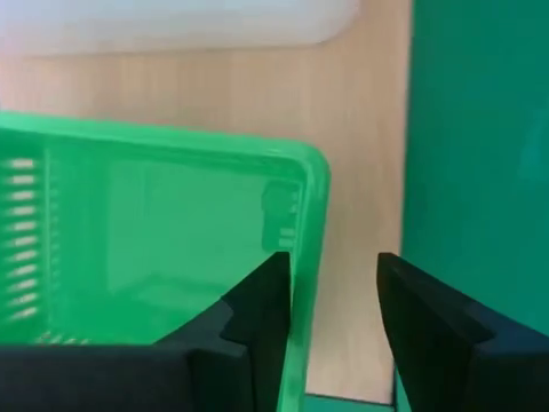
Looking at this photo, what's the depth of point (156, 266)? 6.6in
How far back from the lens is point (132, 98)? 6.3in
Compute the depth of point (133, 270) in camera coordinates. 6.7in
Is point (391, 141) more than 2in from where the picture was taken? yes
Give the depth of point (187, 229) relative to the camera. 6.3in
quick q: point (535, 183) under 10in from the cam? yes
